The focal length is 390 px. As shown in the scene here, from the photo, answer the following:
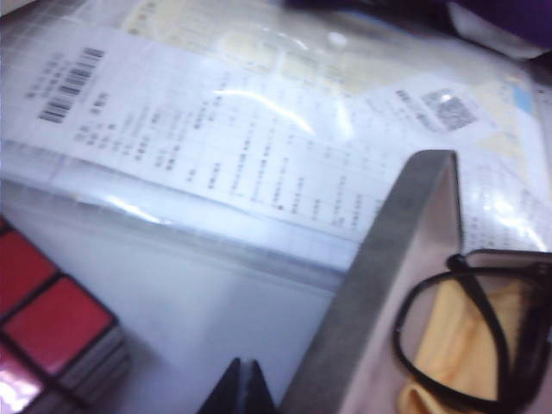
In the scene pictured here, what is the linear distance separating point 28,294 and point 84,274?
61 millimetres

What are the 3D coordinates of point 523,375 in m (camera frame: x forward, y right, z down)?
(0.139, 0.085, 0.060)

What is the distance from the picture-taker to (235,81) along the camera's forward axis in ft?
0.683

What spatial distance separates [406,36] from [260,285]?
0.665 feet

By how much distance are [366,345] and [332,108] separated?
14.3 cm

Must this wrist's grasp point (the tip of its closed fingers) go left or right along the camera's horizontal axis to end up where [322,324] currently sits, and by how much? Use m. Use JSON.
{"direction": "right", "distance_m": 0.021}

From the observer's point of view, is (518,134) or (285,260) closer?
(285,260)

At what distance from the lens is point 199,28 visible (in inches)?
8.69

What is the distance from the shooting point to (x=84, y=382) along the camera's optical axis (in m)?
0.106

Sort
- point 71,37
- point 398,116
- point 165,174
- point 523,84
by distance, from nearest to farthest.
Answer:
point 165,174 → point 71,37 → point 398,116 → point 523,84

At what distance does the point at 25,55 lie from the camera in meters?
0.186

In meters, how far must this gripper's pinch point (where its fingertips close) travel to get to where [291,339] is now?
0.070

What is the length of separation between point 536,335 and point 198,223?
0.460 feet

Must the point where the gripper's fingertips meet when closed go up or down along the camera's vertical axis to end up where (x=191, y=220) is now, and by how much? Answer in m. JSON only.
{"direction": "up", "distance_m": 0.033}

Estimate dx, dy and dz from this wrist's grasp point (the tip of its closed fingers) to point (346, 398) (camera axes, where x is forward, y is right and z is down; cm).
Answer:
(0.3, 2.5, 1.0)

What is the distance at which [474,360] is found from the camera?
15.0cm

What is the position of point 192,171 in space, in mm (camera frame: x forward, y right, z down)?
(179, -41, -17)

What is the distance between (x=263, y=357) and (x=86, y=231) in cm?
8.8

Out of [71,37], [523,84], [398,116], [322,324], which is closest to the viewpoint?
[322,324]

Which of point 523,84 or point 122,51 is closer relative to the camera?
point 122,51

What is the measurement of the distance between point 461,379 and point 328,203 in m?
0.090

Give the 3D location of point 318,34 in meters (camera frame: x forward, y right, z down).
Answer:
(0.243, 0.022, -0.108)

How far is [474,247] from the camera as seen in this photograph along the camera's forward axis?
0.650 feet

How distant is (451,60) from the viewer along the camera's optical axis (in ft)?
0.878

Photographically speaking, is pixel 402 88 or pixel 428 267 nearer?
pixel 428 267

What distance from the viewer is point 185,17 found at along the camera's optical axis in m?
0.222

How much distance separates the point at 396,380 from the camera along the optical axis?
0.150 meters
